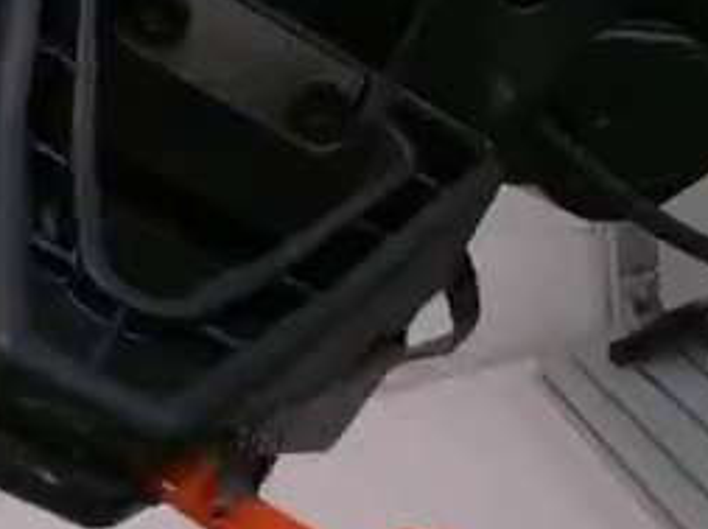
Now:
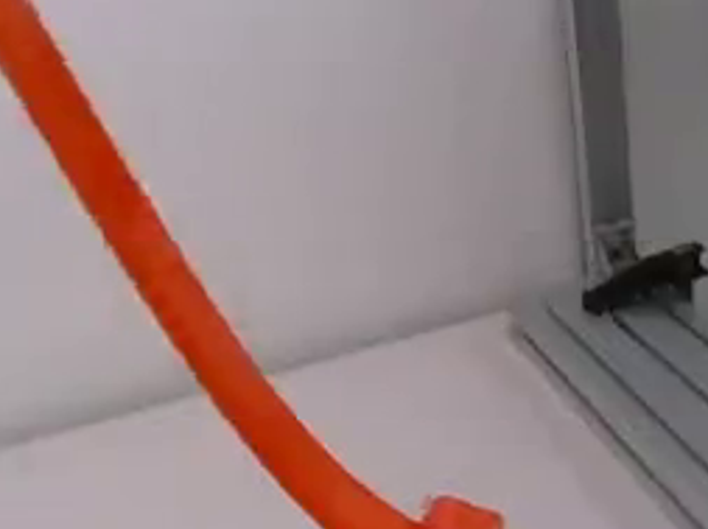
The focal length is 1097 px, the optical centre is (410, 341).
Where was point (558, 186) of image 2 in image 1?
[585, 237]
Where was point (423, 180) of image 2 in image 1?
hidden
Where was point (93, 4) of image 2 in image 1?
hidden
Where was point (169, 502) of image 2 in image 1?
out of view
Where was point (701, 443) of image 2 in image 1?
out of view
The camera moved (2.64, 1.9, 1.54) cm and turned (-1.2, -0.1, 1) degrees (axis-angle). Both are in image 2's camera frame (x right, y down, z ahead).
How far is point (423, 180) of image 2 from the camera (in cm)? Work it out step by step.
In image 1: hidden, so can't triangulate
Estimated depth ≈ 91.7 cm
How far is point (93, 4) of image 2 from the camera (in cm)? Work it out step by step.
In image 1: hidden, so can't triangulate
Estimated depth ≈ 79.5 cm
